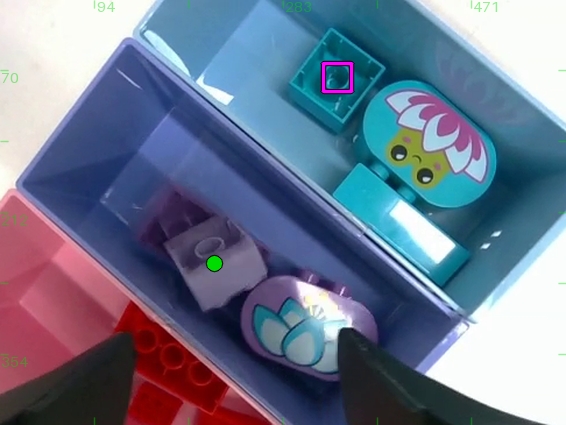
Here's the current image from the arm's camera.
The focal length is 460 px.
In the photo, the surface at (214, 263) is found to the left of the gripper.
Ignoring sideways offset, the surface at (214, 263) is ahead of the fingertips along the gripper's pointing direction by 52 millimetres.
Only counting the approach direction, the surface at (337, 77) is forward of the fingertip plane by 130 millimetres.
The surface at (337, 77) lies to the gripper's right.
